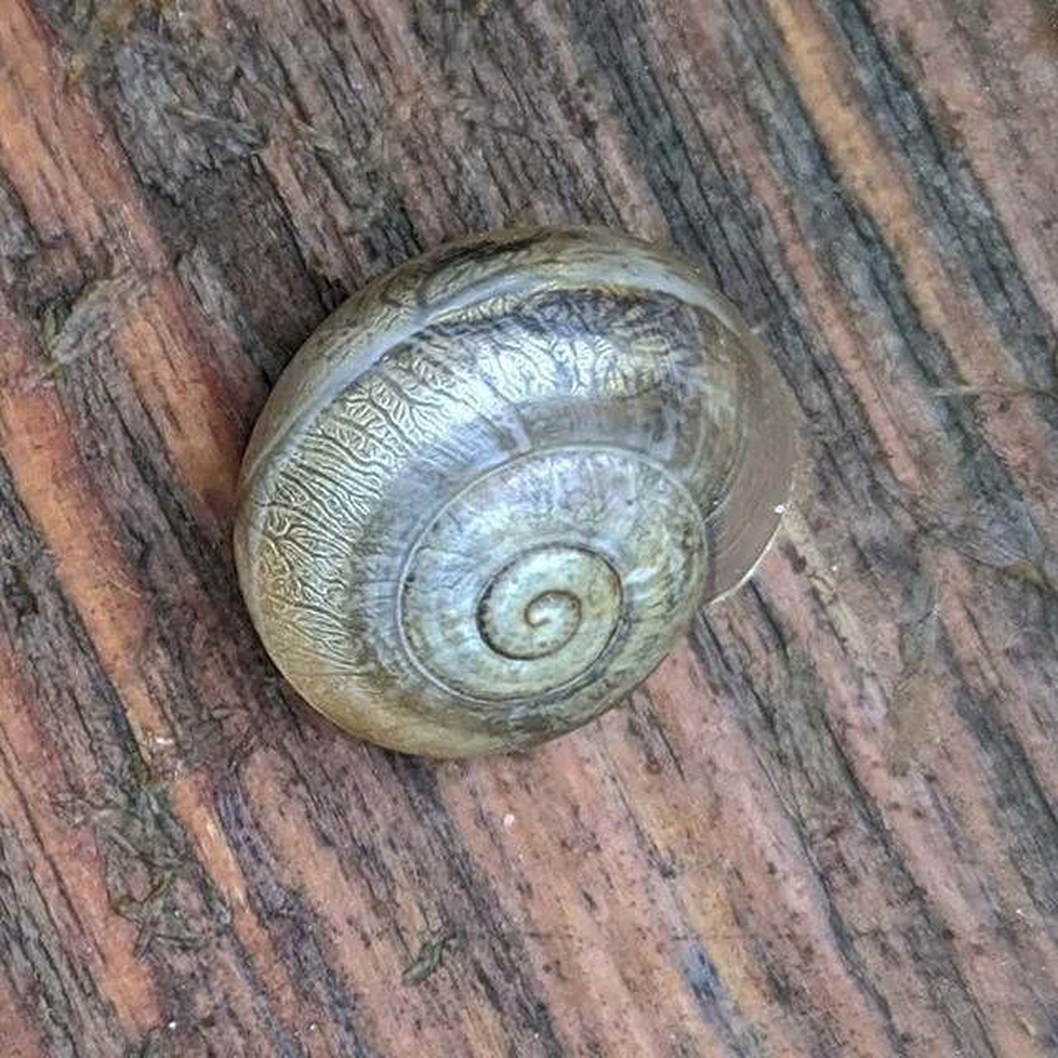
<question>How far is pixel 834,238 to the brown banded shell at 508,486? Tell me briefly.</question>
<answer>approx 2.0 cm</answer>
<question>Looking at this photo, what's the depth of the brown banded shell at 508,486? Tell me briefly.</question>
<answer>Close to 8.9 cm.</answer>
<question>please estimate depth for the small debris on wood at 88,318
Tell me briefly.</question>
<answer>Roughly 9.7 cm.</answer>
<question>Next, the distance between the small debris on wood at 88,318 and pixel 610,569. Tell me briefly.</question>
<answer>Roughly 2.4 cm in a straight line.</answer>
